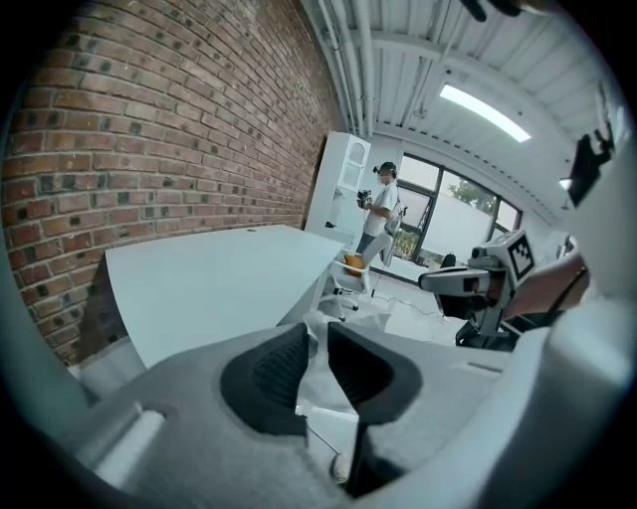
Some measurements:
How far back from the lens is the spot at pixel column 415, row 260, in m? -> 2.99 m
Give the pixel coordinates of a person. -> column 380, row 209
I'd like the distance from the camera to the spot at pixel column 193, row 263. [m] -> 0.39 m
